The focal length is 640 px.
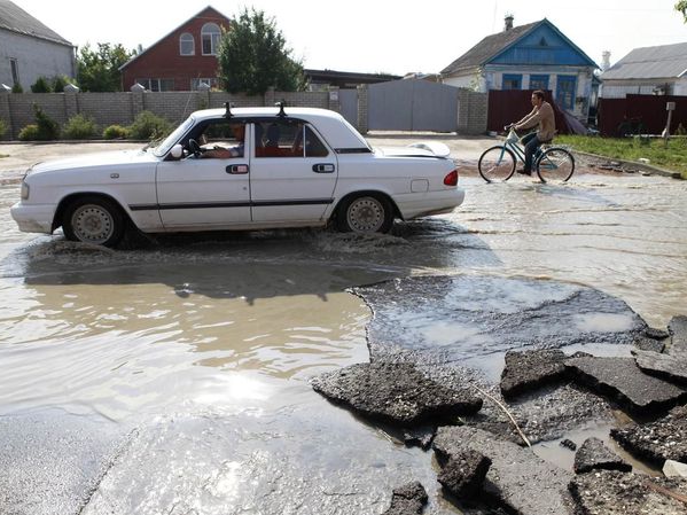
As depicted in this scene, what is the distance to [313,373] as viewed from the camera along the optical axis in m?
4.39

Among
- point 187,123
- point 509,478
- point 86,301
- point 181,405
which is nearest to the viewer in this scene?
point 509,478

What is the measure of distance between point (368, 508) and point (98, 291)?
4.08 m

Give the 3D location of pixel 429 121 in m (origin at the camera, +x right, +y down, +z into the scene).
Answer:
(4.03, -6.39, 30.18)

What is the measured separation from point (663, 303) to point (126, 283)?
5049 mm

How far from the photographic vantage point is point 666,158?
1713 centimetres

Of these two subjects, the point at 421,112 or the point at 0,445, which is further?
the point at 421,112

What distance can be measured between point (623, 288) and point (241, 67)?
27.6 metres

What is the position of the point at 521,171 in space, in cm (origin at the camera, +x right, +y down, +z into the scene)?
(382, -185, 1386)

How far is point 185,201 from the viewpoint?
23.9 feet

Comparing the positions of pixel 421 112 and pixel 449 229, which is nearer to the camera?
pixel 449 229

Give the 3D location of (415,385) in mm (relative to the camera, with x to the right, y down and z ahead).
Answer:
(441, 784, 3936)

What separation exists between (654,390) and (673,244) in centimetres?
475

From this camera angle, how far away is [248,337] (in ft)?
16.4

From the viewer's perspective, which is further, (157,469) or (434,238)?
(434,238)

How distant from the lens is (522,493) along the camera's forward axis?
3019 mm

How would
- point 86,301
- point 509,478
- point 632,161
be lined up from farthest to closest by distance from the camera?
point 632,161, point 86,301, point 509,478

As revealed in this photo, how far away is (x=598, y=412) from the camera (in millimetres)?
3875

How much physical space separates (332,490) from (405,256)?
4.44 meters

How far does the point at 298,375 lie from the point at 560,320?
7.64 feet

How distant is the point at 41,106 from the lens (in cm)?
2865

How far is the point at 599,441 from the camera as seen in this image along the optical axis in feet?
11.0

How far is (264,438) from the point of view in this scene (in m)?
3.58
